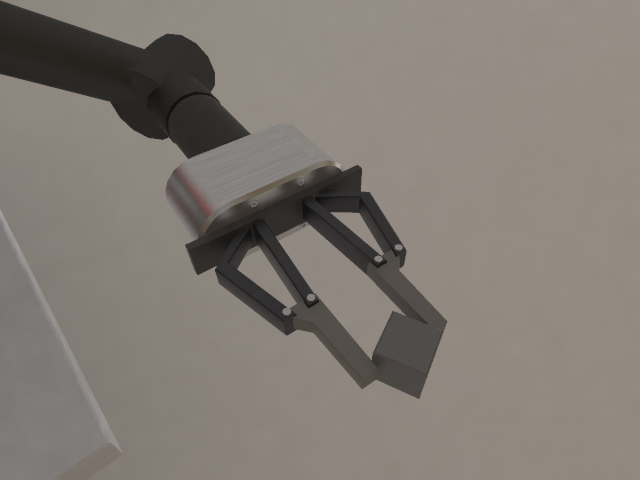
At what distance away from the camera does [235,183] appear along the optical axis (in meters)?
0.274

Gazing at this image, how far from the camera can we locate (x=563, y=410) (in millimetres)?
1029

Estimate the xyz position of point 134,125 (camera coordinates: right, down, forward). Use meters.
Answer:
(-0.167, -0.103, 0.403)

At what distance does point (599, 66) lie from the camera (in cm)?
212.2

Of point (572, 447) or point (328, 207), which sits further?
point (572, 447)

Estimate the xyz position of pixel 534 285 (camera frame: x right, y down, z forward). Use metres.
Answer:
(0.610, 0.129, 1.270)

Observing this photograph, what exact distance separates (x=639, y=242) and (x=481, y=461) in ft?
2.907

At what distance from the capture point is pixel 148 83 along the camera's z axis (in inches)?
14.35

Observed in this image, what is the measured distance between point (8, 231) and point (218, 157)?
1.215ft

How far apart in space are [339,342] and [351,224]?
123.9cm

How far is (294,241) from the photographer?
1409 mm

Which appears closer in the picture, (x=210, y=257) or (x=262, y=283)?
(x=210, y=257)

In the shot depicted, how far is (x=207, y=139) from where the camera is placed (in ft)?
1.032

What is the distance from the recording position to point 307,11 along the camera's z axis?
267.1cm

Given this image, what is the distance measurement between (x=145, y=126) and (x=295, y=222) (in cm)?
19.6

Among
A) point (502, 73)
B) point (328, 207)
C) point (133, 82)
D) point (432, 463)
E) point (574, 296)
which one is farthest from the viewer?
point (502, 73)

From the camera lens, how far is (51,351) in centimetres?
39.8
